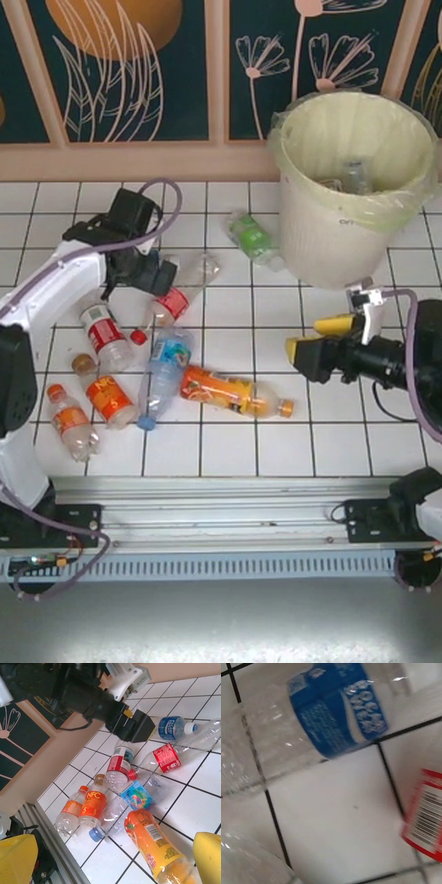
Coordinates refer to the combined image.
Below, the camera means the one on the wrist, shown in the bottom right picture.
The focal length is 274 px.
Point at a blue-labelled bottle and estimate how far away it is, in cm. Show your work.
Location: (334, 704)
Endpoints: (297, 674), (338, 755)
Size in the image = sqrt((338 - 297)^2 + (755 - 674)^2) = 91 px
Physical size: about 5.6 cm
Depth = focal length * physical size / size in the image = 274 * 5.6 / 91 = 16.9 cm
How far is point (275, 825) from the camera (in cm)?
22.3
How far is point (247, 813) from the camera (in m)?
0.228
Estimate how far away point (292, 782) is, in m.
0.222
